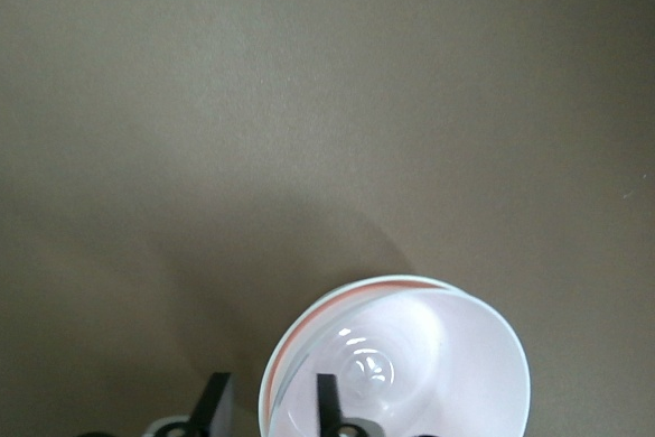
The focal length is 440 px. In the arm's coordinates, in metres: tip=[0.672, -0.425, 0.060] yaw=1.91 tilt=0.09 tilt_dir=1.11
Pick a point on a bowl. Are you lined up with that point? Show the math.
Bowl: pixel (430, 387)
Spot straight below the gripper: (272, 331)
Gap right in the image ≈ 0.082 m
Gap up in the image ≈ -0.029 m
Image right, in the arm's axes = (cos(yaw), sin(yaw)) = (cos(1.91), sin(1.91)) = (-0.333, 0.943)
Image up, in the arm's axes = (-sin(yaw), cos(yaw)) = (-0.943, -0.333)
Move = gap right · image right + gap up · image up = 0.082 · (-0.333, 0.943) + (-0.029) · (-0.943, -0.333) = (0.000, 0.087) m
New position = tip + move = (0.672, -0.425) + (0.000, 0.087) = (0.672, -0.338) m
Length of the move = √(0.000² + 0.087²) = 0.087 m
Lined up (within 0.02 m)? 0.087 ≥ 0.02, so no
